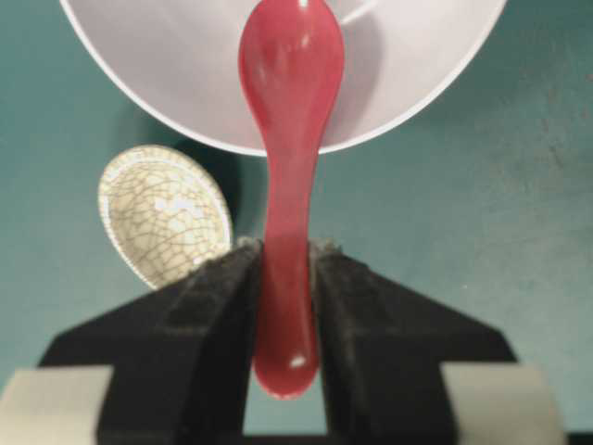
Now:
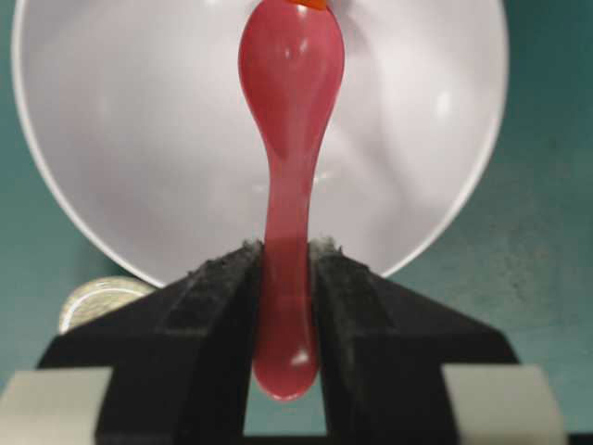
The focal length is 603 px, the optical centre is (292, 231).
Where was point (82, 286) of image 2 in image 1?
[118, 157]
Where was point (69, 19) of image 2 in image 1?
out of view
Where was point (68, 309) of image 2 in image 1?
[106, 181]
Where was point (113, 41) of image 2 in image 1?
out of view
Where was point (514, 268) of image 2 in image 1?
[549, 134]
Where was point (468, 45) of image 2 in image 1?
out of view
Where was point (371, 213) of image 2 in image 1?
[398, 60]
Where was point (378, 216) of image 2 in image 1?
[405, 62]
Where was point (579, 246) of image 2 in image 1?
out of view
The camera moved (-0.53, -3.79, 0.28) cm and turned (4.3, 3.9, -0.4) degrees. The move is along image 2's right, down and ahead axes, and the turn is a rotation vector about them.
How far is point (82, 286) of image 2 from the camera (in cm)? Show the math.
In image 1: (118, 157)
Lens distortion: small
Without the rotation = (118, 157) rotated by (-4.3, -3.9, 0.4) degrees = (74, 200)
Shift in y = 200 − 286 = -86 px
Pixels from centre = 200 − 231 = -31 px
Depth = (focal length × move down − pixels from centre × move ahead) / shift = (603 × (-3.79) − (-31) × 0.28) / (-86) = (-2285.37 − (-8.68)) / (-86) = -2276.69 / (-86) = 26.5 cm
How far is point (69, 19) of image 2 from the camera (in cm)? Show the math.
In image 1: out of view, so can't triangulate
Depth by eye ≈ 20.5 cm
